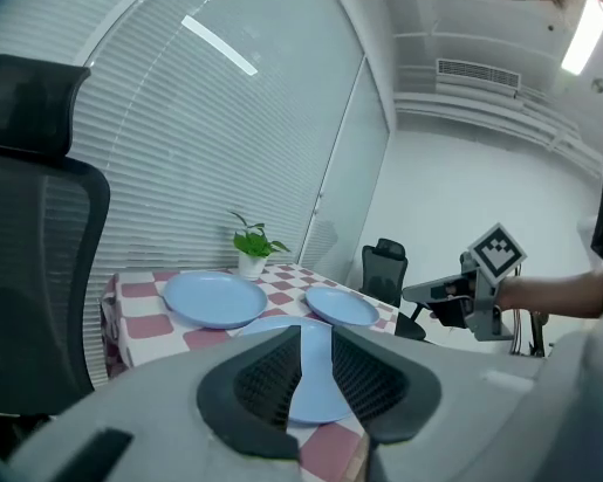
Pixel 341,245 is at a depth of 158 centimetres.
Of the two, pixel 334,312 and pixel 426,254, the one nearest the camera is pixel 334,312.
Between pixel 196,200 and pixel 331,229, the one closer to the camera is pixel 196,200.
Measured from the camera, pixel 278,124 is 67 centimetres away.
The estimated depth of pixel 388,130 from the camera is 185 centimetres.
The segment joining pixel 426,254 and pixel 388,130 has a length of 160 centimetres.
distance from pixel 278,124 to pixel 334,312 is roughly 76 centimetres
